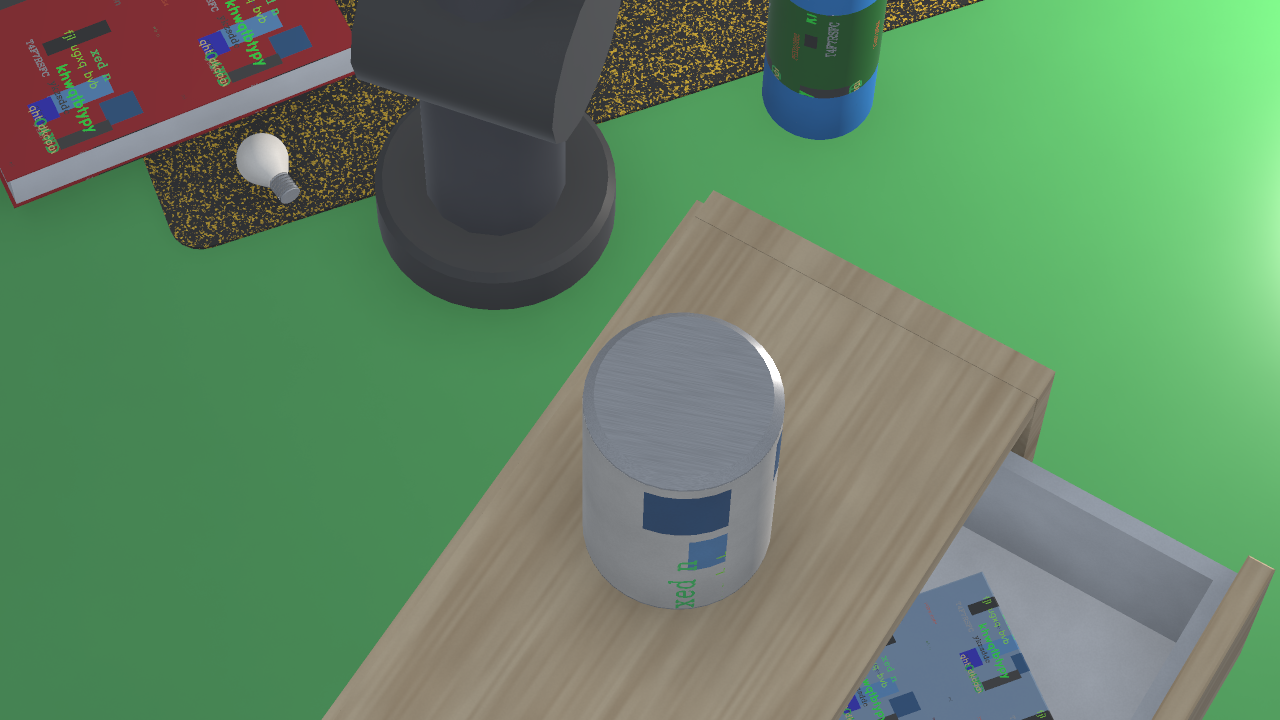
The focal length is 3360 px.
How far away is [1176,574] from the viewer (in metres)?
1.362

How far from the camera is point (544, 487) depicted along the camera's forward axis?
4.359 ft

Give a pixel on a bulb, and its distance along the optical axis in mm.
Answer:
(267, 165), 1749 mm

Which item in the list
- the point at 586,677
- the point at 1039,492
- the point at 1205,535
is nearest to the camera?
the point at 586,677

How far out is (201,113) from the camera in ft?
5.812

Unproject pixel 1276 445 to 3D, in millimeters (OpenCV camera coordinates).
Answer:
(323, 43, 1707)

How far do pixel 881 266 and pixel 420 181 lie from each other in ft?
0.801

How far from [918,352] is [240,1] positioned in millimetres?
575

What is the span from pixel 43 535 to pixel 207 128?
24.8 cm

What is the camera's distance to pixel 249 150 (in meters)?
1.750

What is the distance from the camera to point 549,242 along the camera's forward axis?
171.5 centimetres

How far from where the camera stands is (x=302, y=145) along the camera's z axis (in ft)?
5.849

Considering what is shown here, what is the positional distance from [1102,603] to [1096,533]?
0.055m

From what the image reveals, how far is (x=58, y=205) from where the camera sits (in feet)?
5.791

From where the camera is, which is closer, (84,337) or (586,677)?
(586,677)

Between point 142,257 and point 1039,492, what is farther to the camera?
point 142,257

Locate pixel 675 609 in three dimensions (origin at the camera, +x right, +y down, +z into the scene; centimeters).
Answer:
(1.4, 9.6, 129.9)

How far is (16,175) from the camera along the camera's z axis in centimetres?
174.0
